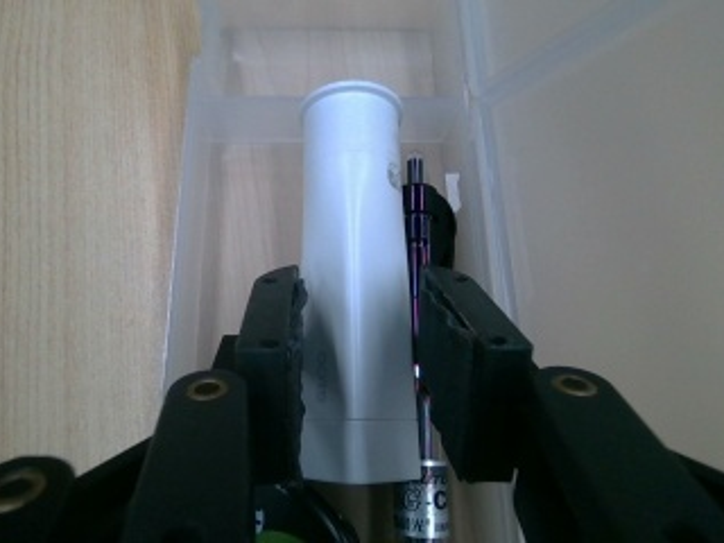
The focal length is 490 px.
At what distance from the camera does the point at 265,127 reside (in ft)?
0.468

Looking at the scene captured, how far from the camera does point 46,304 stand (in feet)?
0.398

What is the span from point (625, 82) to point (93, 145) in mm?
162

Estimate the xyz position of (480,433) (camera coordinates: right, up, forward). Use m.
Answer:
(0.017, -0.024, 0.075)

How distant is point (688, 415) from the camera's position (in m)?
0.130

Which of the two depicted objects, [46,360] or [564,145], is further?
[564,145]

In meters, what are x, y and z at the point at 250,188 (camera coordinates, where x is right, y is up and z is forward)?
(-0.032, 0.023, 0.136)

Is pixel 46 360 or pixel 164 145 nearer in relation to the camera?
pixel 46 360

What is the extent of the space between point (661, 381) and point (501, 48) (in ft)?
0.351

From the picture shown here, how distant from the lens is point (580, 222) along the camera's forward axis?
0.143m

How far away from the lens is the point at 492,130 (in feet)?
0.491

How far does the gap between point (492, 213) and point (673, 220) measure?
0.168 ft

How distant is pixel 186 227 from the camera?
0.131m

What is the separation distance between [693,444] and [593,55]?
4.57 inches

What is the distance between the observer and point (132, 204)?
132 mm

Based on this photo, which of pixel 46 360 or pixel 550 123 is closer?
pixel 46 360

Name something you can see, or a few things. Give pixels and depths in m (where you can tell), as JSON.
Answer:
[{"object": "white tube", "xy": [351, 227]}, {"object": "thin purple pen", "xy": [417, 213], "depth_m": 0.112}, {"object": "clear plastic box", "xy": [191, 227]}]

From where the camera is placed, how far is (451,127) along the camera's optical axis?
5.85 inches
